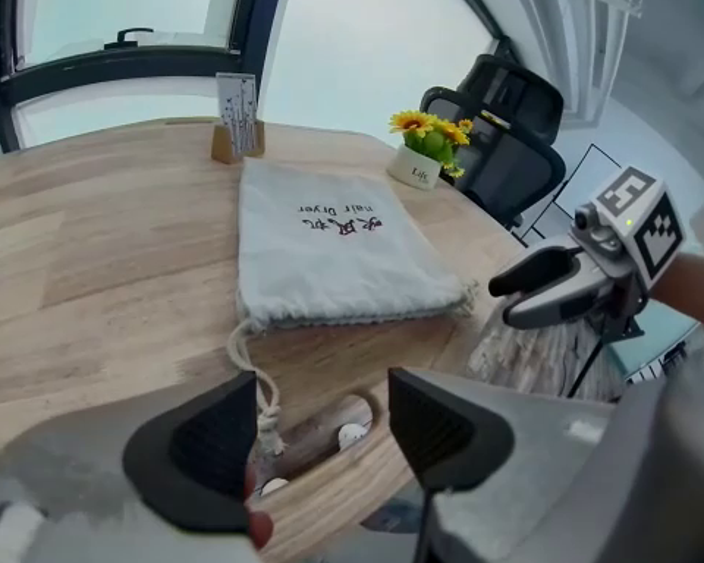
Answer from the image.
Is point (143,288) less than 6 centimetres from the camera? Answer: No
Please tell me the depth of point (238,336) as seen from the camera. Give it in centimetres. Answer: It's roughly 14.9 centimetres from the lens.
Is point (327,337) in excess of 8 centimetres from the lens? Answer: Yes
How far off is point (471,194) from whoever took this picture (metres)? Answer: Estimated at 0.739 metres.
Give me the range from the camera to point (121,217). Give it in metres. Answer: About 0.161 metres from the camera.
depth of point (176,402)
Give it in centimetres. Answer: I'd say 6.3 centimetres.
